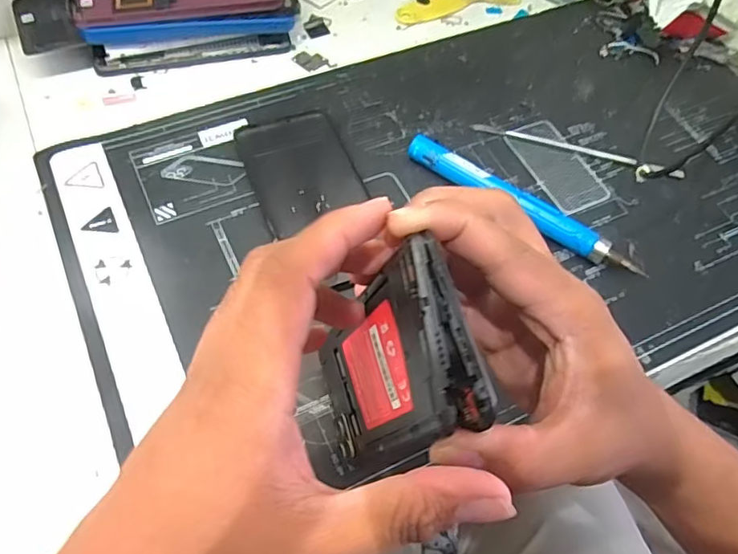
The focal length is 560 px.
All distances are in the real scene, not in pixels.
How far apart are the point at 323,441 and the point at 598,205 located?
10.86 inches

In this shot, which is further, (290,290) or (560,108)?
(560,108)

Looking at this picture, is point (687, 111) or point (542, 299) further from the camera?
point (687, 111)

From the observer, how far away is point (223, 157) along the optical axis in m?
0.439

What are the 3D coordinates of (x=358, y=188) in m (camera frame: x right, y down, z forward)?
(-0.008, -0.065, 0.423)

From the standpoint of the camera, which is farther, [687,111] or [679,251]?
[687,111]

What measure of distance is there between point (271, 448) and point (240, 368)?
1.05 inches

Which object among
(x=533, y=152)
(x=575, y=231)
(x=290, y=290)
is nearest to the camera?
(x=290, y=290)

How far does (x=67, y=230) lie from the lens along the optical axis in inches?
15.58

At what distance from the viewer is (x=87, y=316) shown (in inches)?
14.31

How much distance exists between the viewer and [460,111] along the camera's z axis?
0.479 m

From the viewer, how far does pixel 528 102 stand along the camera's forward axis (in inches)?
19.23

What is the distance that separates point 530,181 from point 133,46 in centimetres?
34.1

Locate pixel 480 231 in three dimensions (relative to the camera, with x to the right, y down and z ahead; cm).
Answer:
(4.2, -1.6, 20.9)

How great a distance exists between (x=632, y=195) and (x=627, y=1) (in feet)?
0.799

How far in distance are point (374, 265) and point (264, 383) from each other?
7.6 centimetres

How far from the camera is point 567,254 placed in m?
0.405

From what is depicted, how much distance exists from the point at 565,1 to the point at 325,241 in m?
0.506

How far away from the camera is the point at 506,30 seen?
543 millimetres

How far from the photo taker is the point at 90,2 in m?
0.464

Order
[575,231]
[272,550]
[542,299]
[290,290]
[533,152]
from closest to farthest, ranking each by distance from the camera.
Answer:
[272,550]
[290,290]
[542,299]
[575,231]
[533,152]

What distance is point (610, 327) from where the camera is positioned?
0.752 feet

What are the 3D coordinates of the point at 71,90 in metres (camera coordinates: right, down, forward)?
(-0.245, -0.153, 0.474)
